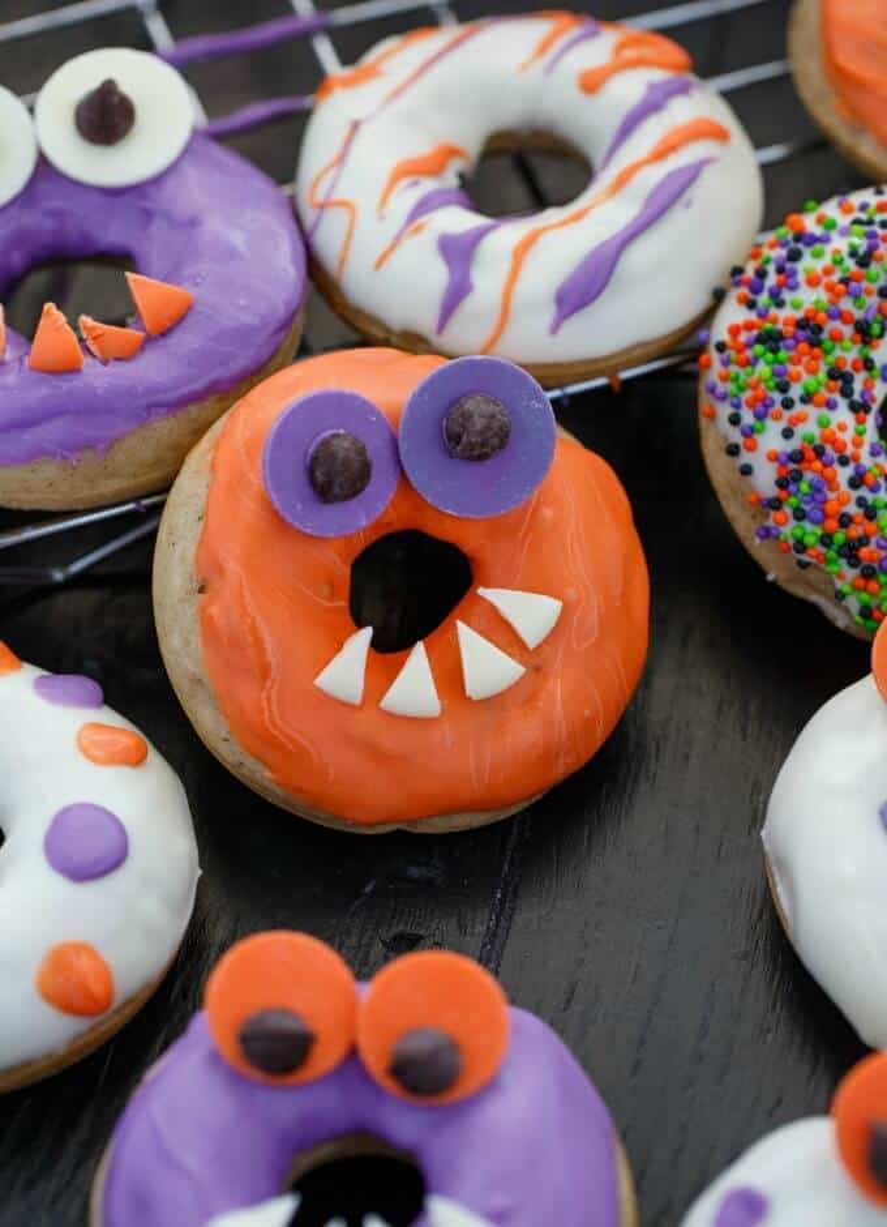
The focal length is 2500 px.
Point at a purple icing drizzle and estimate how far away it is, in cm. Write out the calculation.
Location: (618, 243)
Opposite edges: (551, 332), (703, 158)
Size in the image = √((703 - 551)² + (332 - 158)²) = 231 px
True size ≈ 4.2 cm
Depth = focal length · true size / size in the image = 2500 · 4.2 / 231 = 45.5 cm
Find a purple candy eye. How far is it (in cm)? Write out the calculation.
Location: (478, 437)
Opposite edges: (448, 512), (508, 362)
Size in the image = √((508 - 448)² + (512 - 362)²) = 162 px
True size ≈ 2.7 cm
Depth = focal length · true size / size in the image = 2500 · 2.7 / 162 = 41.7 cm
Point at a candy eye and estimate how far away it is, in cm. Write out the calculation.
Location: (433, 1027)
Opposite edges: (380, 1084), (485, 971)
Size in the image = √((485 - 380)² + (1084 - 971)²) = 154 px
True size ≈ 2.3 cm
Depth = focal length · true size / size in the image = 2500 · 2.3 / 154 = 37.3 cm
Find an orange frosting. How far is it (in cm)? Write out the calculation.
Location: (313, 623)
Opposite edges: (196, 560), (630, 689)
Size in the image = √((630 - 196)² + (689 - 560)²) = 453 px
True size ≈ 7.7 cm
Depth = focal length · true size / size in the image = 2500 · 7.7 / 453 = 42.5 cm
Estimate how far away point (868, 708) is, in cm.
41.9
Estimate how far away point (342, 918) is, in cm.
43.7
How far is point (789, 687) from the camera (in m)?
0.46
